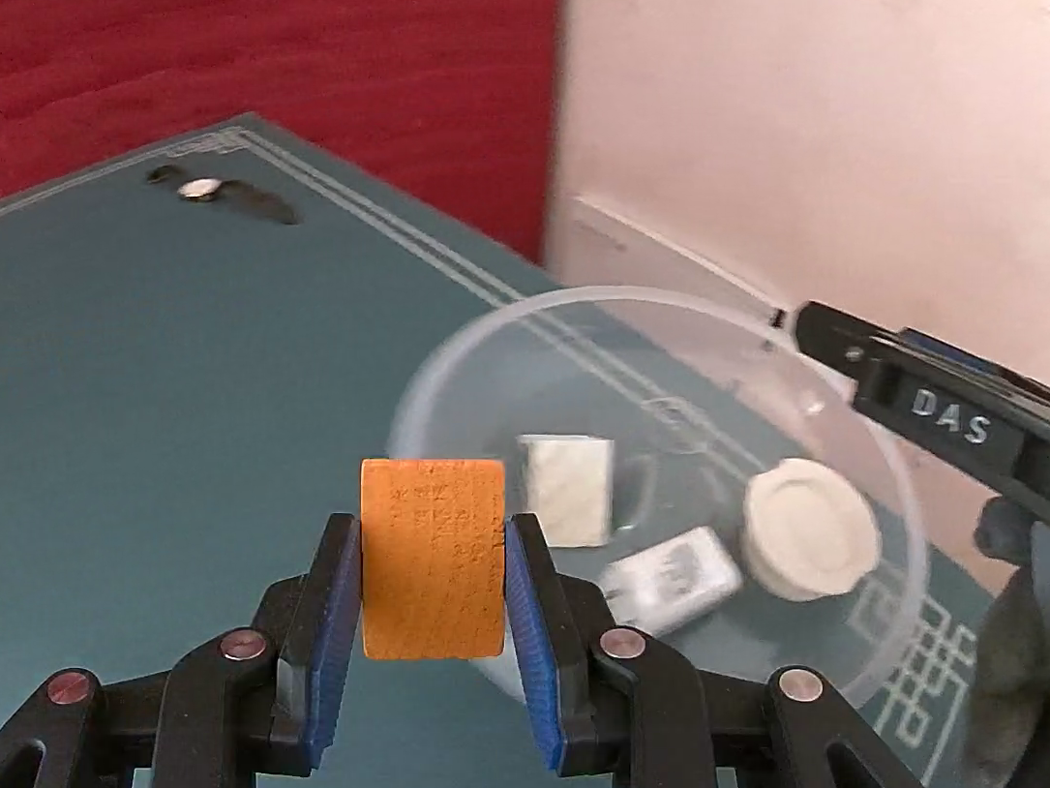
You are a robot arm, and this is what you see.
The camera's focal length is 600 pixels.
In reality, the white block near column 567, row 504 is 34 millimetres wide.
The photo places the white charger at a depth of 182 millimetres.
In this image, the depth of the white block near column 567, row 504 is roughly 214 millimetres.
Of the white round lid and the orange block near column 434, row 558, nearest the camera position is the orange block.
